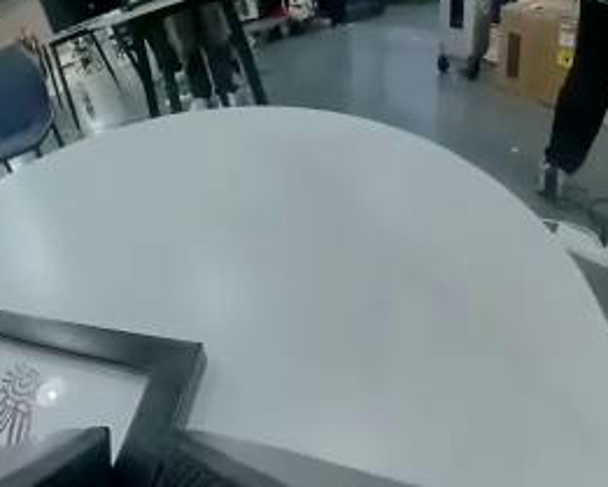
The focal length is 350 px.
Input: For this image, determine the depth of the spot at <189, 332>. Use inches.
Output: 6.7
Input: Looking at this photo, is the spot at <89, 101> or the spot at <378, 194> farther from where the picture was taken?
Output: spot at <89, 101>
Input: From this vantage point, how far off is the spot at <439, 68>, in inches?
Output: 99.3
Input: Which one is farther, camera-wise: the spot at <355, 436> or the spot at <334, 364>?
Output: spot at <334, 364>
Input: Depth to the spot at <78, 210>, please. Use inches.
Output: 9.5
